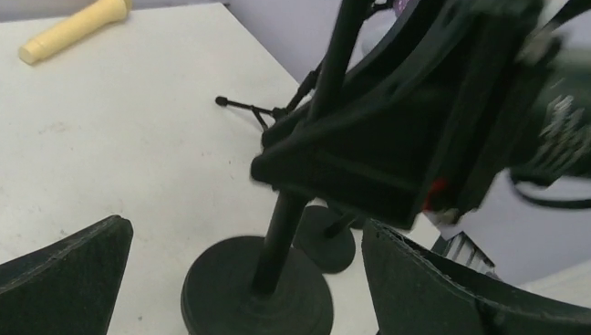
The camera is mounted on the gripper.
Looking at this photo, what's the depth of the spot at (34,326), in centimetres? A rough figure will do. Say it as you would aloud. Eight centimetres.
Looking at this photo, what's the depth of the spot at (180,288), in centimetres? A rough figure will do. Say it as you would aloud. Forty-six centimetres.
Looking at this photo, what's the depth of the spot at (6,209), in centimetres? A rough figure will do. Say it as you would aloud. Forty-one centimetres.
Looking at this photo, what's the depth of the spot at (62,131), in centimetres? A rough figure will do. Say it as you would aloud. Fifty centimetres.
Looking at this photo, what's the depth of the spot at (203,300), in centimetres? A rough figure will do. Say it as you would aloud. Twenty-five centimetres.
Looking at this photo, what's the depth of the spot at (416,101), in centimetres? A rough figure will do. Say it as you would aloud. Sixteen centimetres.
